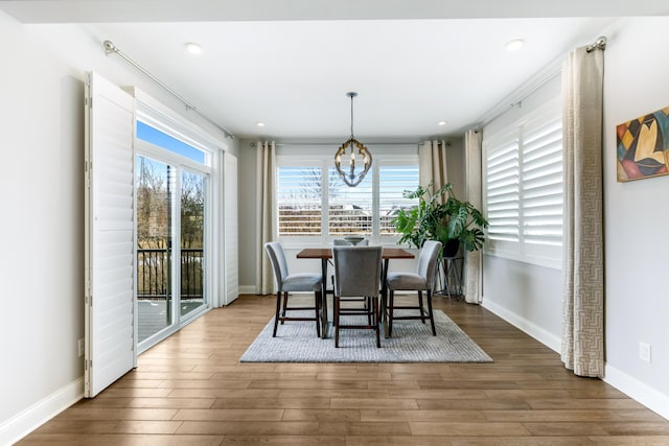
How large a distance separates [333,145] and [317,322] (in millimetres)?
3118

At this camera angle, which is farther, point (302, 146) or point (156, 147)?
point (302, 146)

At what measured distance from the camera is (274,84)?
3480 mm

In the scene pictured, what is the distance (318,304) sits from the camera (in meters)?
3.63

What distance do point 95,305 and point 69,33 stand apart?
1762 mm

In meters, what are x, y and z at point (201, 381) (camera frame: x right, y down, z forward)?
(-0.97, 1.16, 2.59)

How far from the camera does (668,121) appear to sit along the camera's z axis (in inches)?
80.2

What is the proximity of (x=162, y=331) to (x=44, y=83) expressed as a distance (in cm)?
244

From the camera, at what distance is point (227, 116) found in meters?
4.53

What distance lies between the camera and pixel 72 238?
229 cm

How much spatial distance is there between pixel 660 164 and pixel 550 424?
164cm

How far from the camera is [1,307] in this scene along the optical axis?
6.04 ft

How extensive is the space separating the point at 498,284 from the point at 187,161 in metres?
4.06

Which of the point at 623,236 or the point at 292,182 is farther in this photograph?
the point at 292,182

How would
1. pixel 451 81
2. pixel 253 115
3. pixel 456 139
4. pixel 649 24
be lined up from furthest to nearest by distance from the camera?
1. pixel 456 139
2. pixel 253 115
3. pixel 451 81
4. pixel 649 24

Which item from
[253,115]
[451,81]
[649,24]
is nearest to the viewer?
[649,24]

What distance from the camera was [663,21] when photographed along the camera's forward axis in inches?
83.8

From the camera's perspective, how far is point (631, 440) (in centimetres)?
188

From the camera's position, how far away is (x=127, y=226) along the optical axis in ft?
8.84

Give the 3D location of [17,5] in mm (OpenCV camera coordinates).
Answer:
(-1626, -1114, 1820)

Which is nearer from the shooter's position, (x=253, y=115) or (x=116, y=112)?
(x=116, y=112)

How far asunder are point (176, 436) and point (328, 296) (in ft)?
12.9

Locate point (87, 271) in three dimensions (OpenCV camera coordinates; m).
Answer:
(-1.60, 0.31, 2.30)
